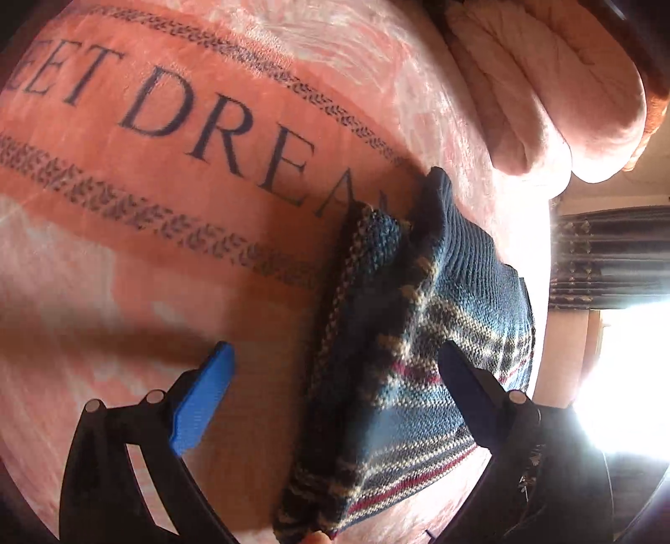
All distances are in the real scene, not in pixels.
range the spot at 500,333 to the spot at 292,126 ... 27.2 centimetres
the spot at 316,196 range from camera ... 13.9 centimetres
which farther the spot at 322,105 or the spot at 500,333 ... the spot at 500,333
